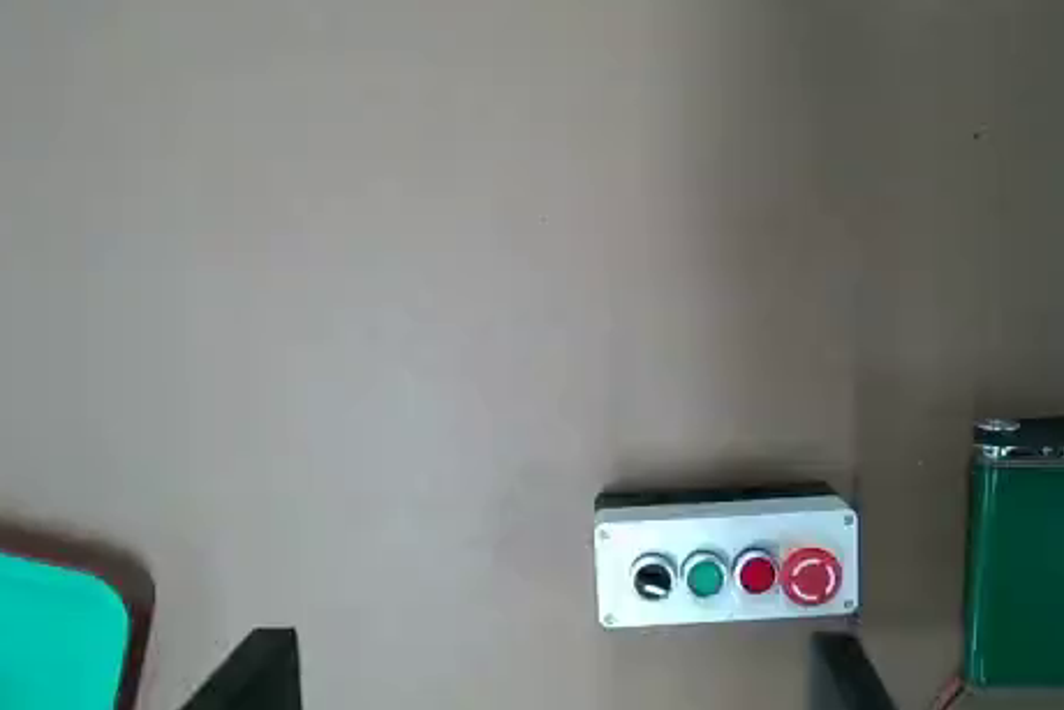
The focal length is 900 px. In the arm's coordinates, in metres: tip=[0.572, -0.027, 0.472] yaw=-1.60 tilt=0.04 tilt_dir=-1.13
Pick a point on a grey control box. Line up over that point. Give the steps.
Grey control box: at (725, 553)
Spot straight below the gripper: (581, 357)
Error right in the image ≈ 0.092 m
Error up in the image ≈ -0.121 m
Image right, in the arm's axes = (cos(yaw), sin(yaw)) = (cos(-1.60), sin(-1.60)) = (-0.029, -1.000)
Image up, in the arm's axes = (-sin(yaw), cos(yaw)) = (1.000, -0.029)
Move = error right · image right + error up · image up = 0.092 · (-0.029, -1.000) + (-0.121) · (1.000, -0.029) = (-0.124, -0.088) m
Goal = tip + move = (0.572, -0.027) + (-0.124, -0.088) = (0.448, -0.115) m
Length of the move = √((-0.124)² + (-0.088)²) = 0.152 m
Already lined up (within 0.02 m)? 0.152 ≥ 0.02, so no
